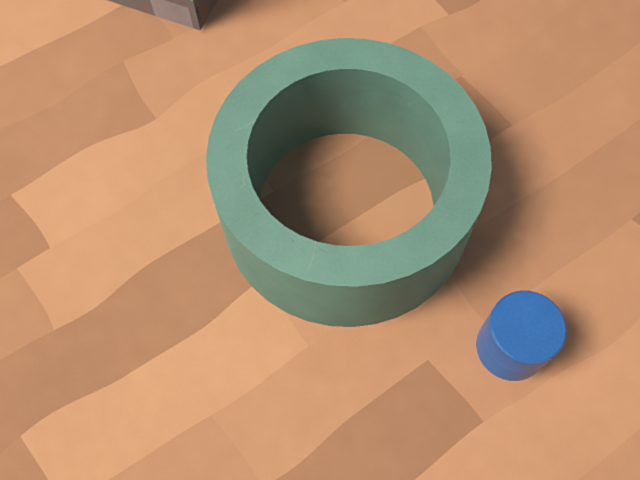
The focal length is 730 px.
Out of the cylinder @ (521, 335) and the spot at (33, 235), the one further from the camera is the spot at (33, 235).
In camera coordinates, the spot at (149, 105) has a depth of 340 mm.
In camera coordinates, the spot at (543, 347) has a depth of 261 mm.
The distance between the lens and the spot at (282, 117) is 301 mm.
The spot at (554, 114) is at a depth of 335 mm.
As far as I can tell, the spot at (468, 187) is 267 mm from the camera.
The estimated distance from the cylinder @ (521, 335) to the spot at (468, 187) is 57 mm.
